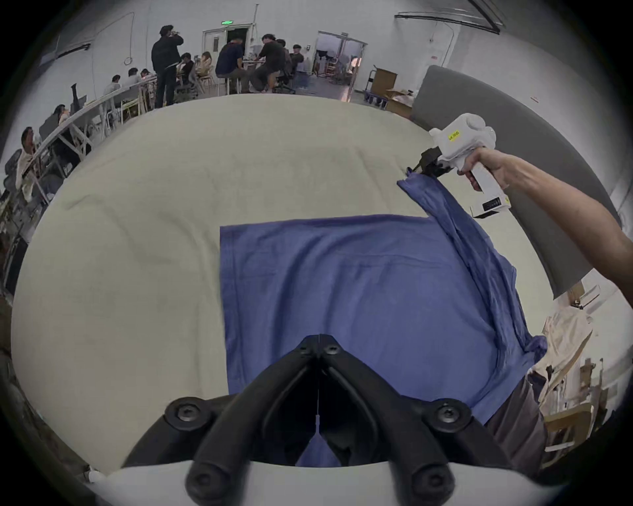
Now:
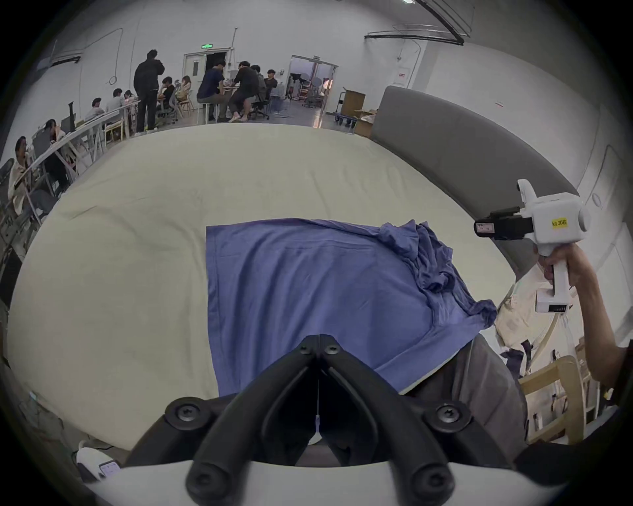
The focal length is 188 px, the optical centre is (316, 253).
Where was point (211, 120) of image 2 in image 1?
[232, 93]
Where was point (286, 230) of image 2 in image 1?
[337, 238]
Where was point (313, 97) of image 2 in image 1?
[341, 74]
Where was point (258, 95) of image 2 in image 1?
[284, 70]
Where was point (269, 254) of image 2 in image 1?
[315, 279]
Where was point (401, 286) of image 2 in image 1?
[473, 324]
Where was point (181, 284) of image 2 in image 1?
[183, 323]
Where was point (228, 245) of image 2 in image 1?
[252, 260]
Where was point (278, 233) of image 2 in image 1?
[325, 242]
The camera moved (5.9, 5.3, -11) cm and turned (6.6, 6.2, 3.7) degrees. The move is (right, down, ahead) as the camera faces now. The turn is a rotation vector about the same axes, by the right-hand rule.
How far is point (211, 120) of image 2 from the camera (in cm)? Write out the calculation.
Same point in image 1: (232, 93)
Lens distortion: too large to triangulate
Depth ≈ 289.5 cm
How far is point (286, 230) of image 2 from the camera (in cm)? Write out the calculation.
Same point in image 1: (337, 238)
Lens distortion: small
With the camera's turn undone = (337, 238) rotated by (-6.6, -6.2, -3.7) degrees = (316, 259)
Shift in x = 316 - 286 = 30 px
Pixels from centre = 316 - 316 = 0 px
Depth = (focal length × move right - pixels from centre × move ahead) / shift = (188 × 5.9 - 0 × (-11)) / 30 = (1109.2 - 0) / 30 = 1109.2 / 30 = 37.0 cm
